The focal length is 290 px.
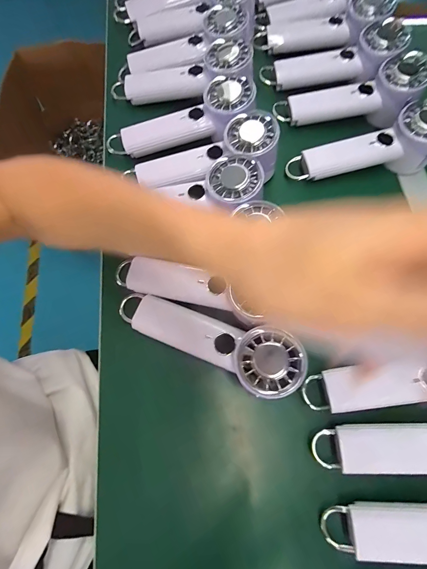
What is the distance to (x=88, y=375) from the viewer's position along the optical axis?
419 millimetres

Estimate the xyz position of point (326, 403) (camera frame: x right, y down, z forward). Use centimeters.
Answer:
(11.2, 11.8, 28.9)

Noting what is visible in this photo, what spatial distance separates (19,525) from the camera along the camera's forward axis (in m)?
0.273

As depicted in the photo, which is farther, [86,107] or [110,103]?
[86,107]

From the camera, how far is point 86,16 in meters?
1.706

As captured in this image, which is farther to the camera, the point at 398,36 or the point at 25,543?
the point at 398,36

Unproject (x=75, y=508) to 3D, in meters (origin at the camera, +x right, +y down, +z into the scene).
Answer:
(-0.158, 0.255, 0.334)

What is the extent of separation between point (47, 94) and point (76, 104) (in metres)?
0.092

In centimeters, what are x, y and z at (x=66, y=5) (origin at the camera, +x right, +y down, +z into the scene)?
(-83.3, -158.6, 166.0)

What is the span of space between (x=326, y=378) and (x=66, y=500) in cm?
32.2

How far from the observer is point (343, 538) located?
264 millimetres

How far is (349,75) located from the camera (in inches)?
16.62

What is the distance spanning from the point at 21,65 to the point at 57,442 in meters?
1.077

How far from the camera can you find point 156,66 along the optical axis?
415mm

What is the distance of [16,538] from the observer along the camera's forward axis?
27.3 cm

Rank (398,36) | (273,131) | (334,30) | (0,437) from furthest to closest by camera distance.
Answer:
(334,30), (398,36), (273,131), (0,437)

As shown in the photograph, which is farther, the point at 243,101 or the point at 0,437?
the point at 243,101

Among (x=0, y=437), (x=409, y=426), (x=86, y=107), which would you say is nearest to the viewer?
(x=0, y=437)

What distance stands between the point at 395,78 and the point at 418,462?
44.3 centimetres

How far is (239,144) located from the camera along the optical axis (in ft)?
1.116

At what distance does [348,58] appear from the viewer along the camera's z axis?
41.4cm

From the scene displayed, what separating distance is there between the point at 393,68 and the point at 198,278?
0.377m

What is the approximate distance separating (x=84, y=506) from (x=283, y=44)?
27.25 inches
